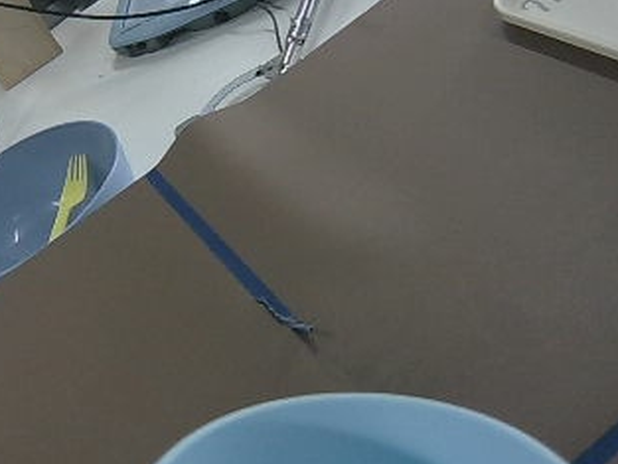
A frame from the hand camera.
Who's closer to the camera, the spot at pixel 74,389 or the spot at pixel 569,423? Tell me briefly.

The spot at pixel 569,423 is nearer the lens.

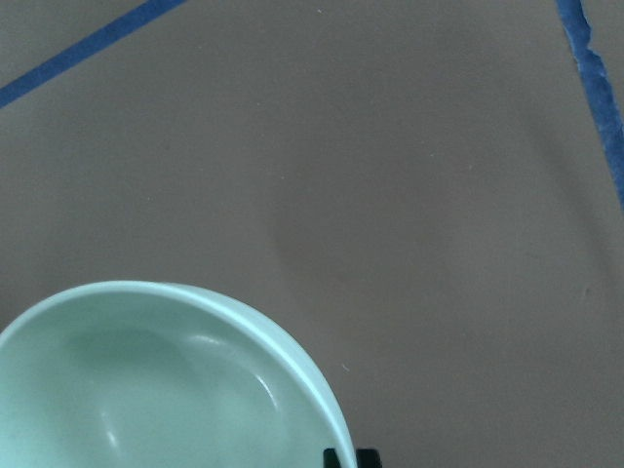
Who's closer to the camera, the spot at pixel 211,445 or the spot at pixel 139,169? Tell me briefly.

The spot at pixel 211,445 is nearer the lens.

